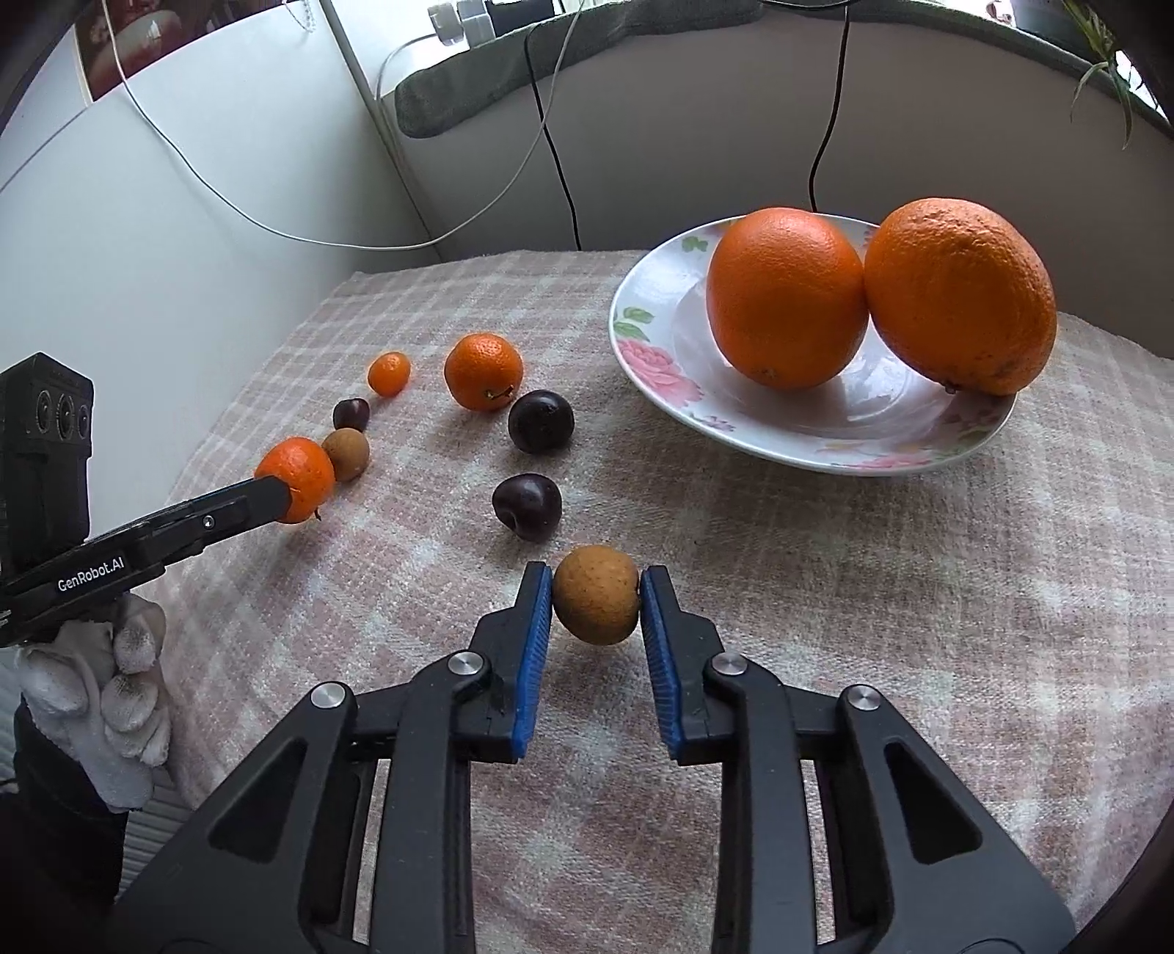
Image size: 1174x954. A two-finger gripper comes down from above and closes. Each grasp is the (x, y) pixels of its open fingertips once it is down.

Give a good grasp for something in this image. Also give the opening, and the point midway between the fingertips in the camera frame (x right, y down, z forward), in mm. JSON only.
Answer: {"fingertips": [[484, 547], [586, 481]], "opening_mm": 45, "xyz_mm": [-20, 18, 165]}

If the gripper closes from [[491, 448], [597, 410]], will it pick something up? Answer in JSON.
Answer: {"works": true}

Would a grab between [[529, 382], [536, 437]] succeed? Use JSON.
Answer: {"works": false, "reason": "finger_hits_object"}

